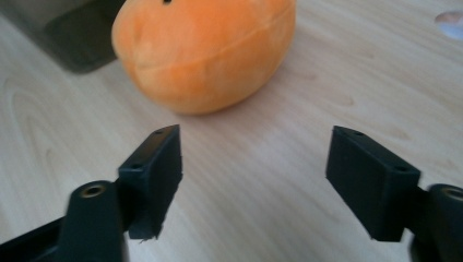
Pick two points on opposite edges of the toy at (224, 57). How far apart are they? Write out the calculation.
True span ~ 12.3 cm
Edge pixels: (118, 57), (284, 57)
Span in pixels = 284 - 118 = 166 px
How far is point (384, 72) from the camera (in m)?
0.23
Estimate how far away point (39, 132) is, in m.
0.22
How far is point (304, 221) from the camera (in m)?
0.17
